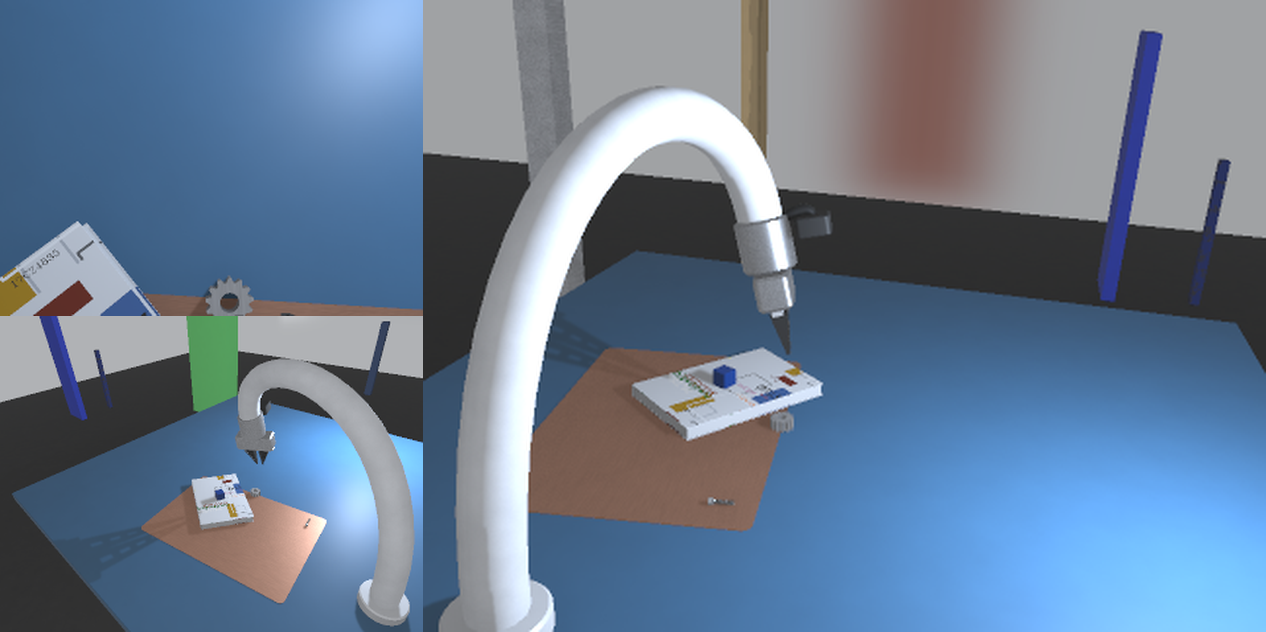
| which nearer the surface at (390, 27) or the gear seen at (220, 291) | the gear seen at (220, 291) |
| the surface at (213, 204) distance from viewpoint | 251 millimetres |
| the surface at (194, 73) depth (from camera) | 275 millimetres |
